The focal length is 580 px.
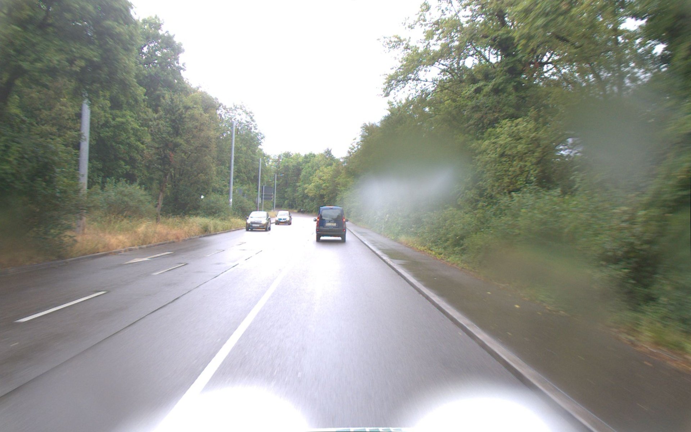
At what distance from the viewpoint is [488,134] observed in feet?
58.0

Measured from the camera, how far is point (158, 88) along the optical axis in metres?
46.3

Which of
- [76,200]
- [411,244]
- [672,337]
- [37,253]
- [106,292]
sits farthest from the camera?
[411,244]

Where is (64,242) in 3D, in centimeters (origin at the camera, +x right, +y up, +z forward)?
(-804, -80, 1629)

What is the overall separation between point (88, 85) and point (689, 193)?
568 inches

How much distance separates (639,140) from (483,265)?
8.25 meters

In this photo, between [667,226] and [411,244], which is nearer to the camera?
[667,226]

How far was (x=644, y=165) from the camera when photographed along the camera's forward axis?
9.48 m

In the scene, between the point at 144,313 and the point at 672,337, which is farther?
the point at 144,313

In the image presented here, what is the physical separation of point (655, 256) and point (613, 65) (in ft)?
22.2

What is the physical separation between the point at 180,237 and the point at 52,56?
1658cm

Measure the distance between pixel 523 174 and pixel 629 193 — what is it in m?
7.84

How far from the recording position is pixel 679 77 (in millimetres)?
7486

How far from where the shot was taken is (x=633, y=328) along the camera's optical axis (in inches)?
301

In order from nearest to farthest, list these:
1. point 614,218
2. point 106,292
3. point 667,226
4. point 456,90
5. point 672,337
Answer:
point 672,337 → point 667,226 → point 614,218 → point 106,292 → point 456,90

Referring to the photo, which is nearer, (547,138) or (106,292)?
(106,292)

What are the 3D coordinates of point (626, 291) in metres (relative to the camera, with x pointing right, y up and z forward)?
(4.19, -1.14, 8.86)

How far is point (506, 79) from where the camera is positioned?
62.6 feet

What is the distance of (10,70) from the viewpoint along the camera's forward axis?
1311cm

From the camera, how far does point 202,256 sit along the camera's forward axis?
771 inches

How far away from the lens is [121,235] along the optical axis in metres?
22.0

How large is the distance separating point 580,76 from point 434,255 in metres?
8.51

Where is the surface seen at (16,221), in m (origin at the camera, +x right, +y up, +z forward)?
(-8.20, -0.21, 14.26)
